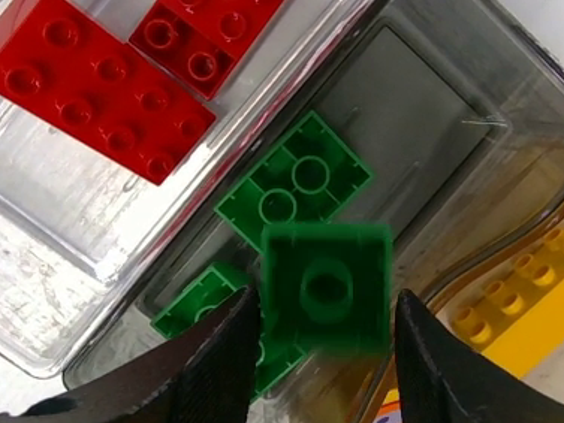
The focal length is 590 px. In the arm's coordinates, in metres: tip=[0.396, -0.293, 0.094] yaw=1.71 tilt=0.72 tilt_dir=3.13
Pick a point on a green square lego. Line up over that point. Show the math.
Green square lego: pixel (325, 299)
Where the gripper would land: (324, 297)
Error right in the image ≈ 0.000 m
Error up in the image ≈ 0.001 m
Image right, in the arm's axes = (cos(yaw), sin(yaw)) = (cos(1.71), sin(1.71)) = (-0.139, 0.990)
Image up, in the arm's axes = (-sin(yaw), cos(yaw)) = (-0.990, -0.139)
Move = error right · image right + error up · image up = 0.000 · (-0.139, 0.990) + 0.001 · (-0.990, -0.139) = (-0.001, 0.000) m
Goal = tip + move = (0.396, -0.293) + (-0.001, 0.000) = (0.395, -0.293) m
Length of the move = √((-0.001)² + 0.000²) = 0.001 m
Lined up before moving (within 0.02 m)? 0.001 < 0.02, so yes
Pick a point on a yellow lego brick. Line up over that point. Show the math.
Yellow lego brick: pixel (527, 313)
Where the gripper would land: (324, 297)
Error right in the image ≈ 0.079 m
Error up in the image ≈ -0.023 m
Image right, in the arm's axes = (cos(yaw), sin(yaw)) = (cos(1.71), sin(1.71)) = (-0.139, 0.990)
Image up, in the arm's axes = (-sin(yaw), cos(yaw)) = (-0.990, -0.139)
Move = error right · image right + error up · image up = 0.079 · (-0.139, 0.990) + (-0.023) · (-0.990, -0.139) = (0.012, 0.081) m
Goal = tip + move = (0.396, -0.293) + (0.012, 0.081) = (0.408, -0.212) m
Length of the move = √(0.012² + 0.081²) = 0.082 m
Lined up before moving (within 0.02 m)? 0.082 ≥ 0.02, so no
